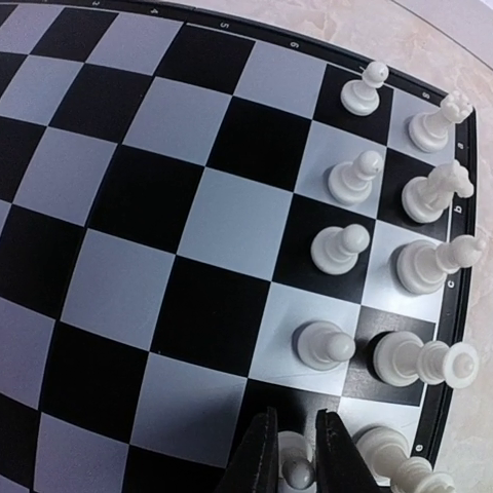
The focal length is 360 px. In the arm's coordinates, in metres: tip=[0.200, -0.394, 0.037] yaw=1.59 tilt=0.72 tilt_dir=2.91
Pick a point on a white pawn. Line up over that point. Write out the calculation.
White pawn: pixel (359, 98)
Going straight down, the gripper lands at: (287, 416)
Gap right in the picture ≈ 0.028 m
Gap up in the picture ≈ 0.113 m
Picture right, in the arm's axes = (cos(yaw), sin(yaw)) = (cos(1.59), sin(1.59)) = (-0.019, 1.000)
Picture up, in the arm's axes = (-sin(yaw), cos(yaw)) = (-1.000, -0.019)
Move = gap right × picture right + gap up × picture up = 0.028 × (-0.019, 1.000) + 0.113 × (-1.000, -0.019) = (-0.114, 0.026) m
New position = tip + move = (0.200, -0.394) + (-0.114, 0.026) = (0.086, -0.368) m
Distance to move = √((-0.114)² + 0.026²) = 0.117 m
Already lined up (within 0.02 m)? 0.117 ≥ 0.02, so no
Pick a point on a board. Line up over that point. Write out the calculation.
Board: pixel (150, 146)
Going straight down, the gripper lands at: (287, 416)
Gap right in the picture ≈ -0.047 m
Gap up in the picture ≈ 0.089 m
Picture right, in the arm's axes = (cos(yaw), sin(yaw)) = (cos(1.59), sin(1.59)) = (-0.019, 1.000)
Picture up, in the arm's axes = (-sin(yaw), cos(yaw)) = (-1.000, -0.019)
Move = gap right × picture right + gap up × picture up = -0.047 × (-0.019, 1.000) + 0.089 × (-1.000, -0.019) = (-0.088, -0.049) m
New position = tip + move = (0.200, -0.394) + (-0.088, -0.049) = (0.112, -0.443) m
Distance to move = √((-0.088)² + (-0.049)²) = 0.101 m
Already lined up (within 0.02 m)? 0.101 ≥ 0.02, so no
